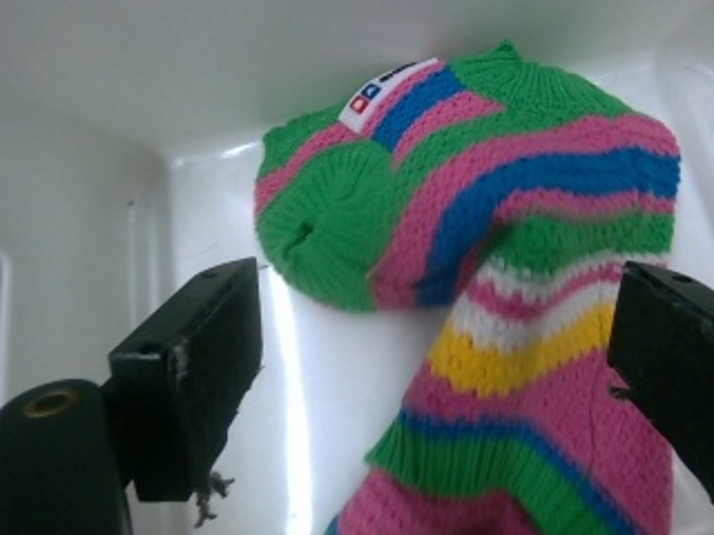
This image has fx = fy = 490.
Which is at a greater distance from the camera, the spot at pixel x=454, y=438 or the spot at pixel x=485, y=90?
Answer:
The spot at pixel x=485, y=90
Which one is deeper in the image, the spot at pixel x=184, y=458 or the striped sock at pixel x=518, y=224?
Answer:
The striped sock at pixel x=518, y=224
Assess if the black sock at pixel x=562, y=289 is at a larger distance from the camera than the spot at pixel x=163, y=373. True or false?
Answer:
No black sock in this image
